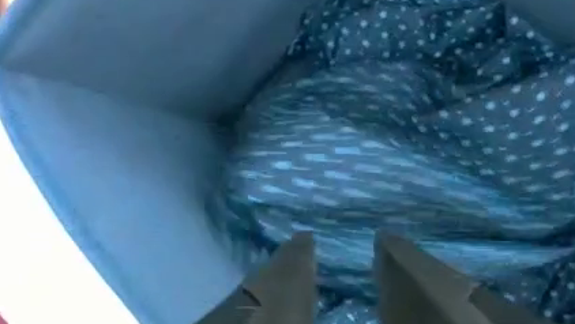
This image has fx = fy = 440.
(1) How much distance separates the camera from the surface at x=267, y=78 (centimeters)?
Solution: 37.6 cm
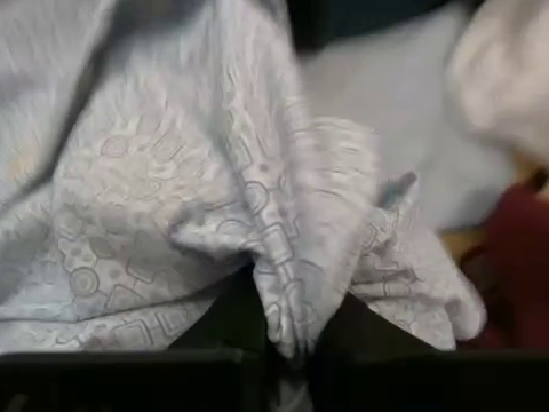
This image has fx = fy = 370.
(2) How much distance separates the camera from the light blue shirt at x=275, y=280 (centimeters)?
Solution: 7.7 cm
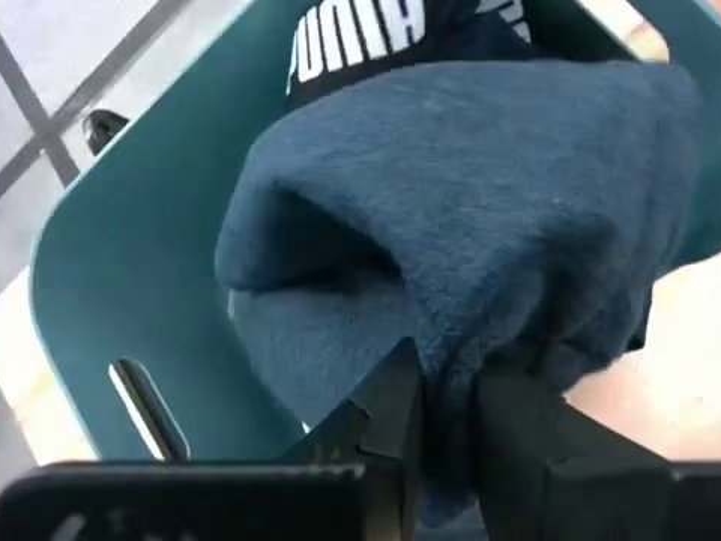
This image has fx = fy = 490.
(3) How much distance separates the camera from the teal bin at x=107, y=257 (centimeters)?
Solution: 25.0 cm
